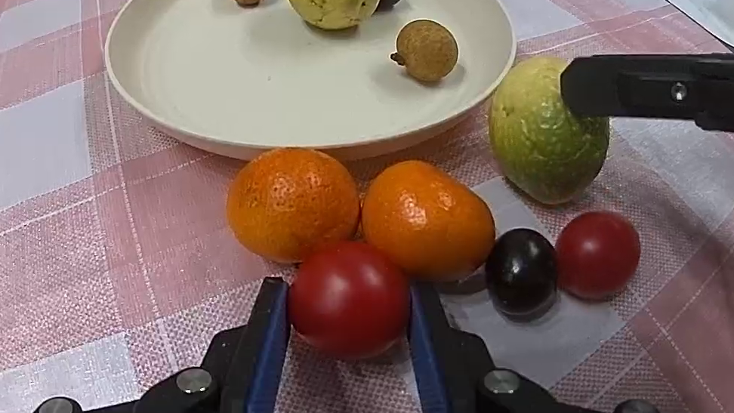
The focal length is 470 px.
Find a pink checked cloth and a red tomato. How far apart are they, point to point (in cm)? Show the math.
Pink checked cloth: pixel (5, 241), depth ~ 14.6 cm
Red tomato: pixel (350, 297), depth ~ 10.8 cm
Difference in the image plane ~ 13.6 cm
Depth difference = 14.6 - 10.8 = 3.8 cm
Distance = sqrt(difference in the image plane**2 + depth difference**2) = sqrt(13.6**2 + 3.8**2) = 14.1 cm
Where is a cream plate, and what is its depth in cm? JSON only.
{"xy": [236, 81], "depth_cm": 20.6}
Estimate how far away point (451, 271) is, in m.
0.124
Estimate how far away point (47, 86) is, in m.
0.211
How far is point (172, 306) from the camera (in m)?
0.137
